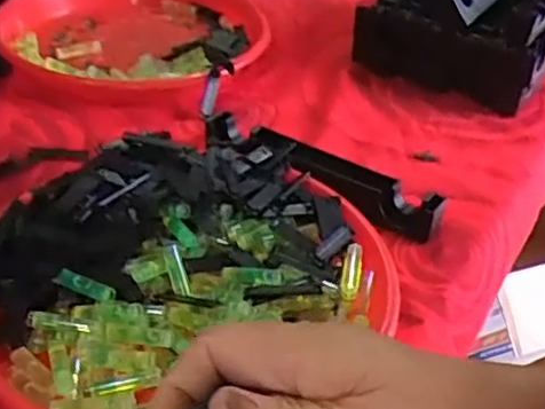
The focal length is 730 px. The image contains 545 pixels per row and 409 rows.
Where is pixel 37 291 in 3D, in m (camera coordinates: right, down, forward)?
(-0.138, 0.051, 0.436)

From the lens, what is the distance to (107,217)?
1.463 ft

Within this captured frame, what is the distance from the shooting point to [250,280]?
44.7 cm

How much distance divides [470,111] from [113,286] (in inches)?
15.24

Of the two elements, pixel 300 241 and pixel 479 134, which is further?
pixel 479 134

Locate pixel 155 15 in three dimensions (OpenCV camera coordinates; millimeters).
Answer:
(-122, -197, 786)

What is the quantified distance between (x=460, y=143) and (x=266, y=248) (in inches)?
9.89

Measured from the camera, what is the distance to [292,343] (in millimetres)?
248

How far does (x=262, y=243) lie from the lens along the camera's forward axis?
1.523ft

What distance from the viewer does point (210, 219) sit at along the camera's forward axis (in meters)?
0.474

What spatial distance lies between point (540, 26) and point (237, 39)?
29.0cm

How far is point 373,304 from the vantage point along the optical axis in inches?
17.37

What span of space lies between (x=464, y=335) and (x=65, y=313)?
263 mm

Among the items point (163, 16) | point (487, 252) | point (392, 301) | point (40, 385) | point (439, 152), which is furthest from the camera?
point (163, 16)

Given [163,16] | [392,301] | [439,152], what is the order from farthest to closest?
[163,16] > [439,152] > [392,301]

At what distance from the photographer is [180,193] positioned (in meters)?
0.477

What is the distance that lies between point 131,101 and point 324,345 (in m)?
0.443

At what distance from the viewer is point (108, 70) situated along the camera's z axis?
2.173 feet

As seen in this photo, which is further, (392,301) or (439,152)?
(439,152)

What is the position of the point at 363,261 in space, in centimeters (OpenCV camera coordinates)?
(5.7, 3.6, 45.9)

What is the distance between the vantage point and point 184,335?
1.363 ft

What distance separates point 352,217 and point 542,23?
1.079 ft

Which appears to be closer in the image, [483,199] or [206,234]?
[206,234]
